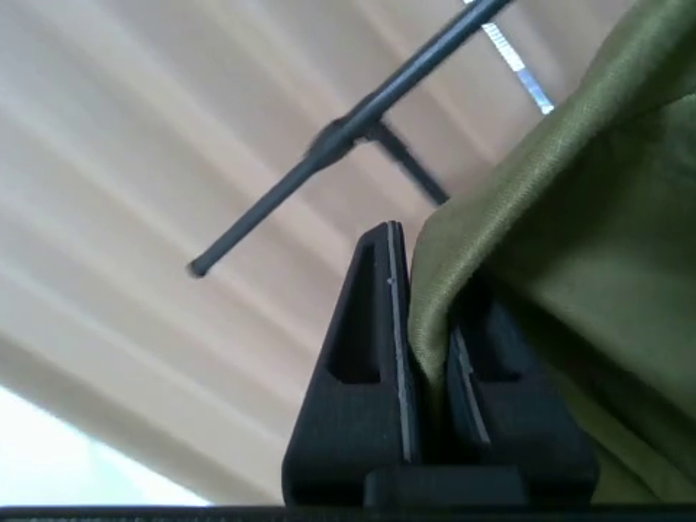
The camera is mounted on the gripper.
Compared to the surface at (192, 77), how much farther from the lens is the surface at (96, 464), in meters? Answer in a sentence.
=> The distance from the camera to the surface at (96, 464) exceeds that to the surface at (192, 77) by 0.412 metres.
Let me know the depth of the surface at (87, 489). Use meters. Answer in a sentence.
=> From where the picture was taken, the surface at (87, 489) is about 1.149 metres away.
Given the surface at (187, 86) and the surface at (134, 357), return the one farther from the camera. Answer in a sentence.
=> Between the surface at (187, 86) and the surface at (134, 357), the object deeper in the scene is the surface at (134, 357).
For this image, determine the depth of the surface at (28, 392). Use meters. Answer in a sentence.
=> The depth at the surface at (28, 392) is 1.032 metres.
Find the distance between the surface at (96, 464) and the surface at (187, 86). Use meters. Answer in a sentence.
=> Between the surface at (96, 464) and the surface at (187, 86), the distance is 0.901 metres.
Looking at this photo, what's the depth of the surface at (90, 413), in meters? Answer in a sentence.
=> Seen from the camera, the surface at (90, 413) lies at a depth of 1.117 metres.
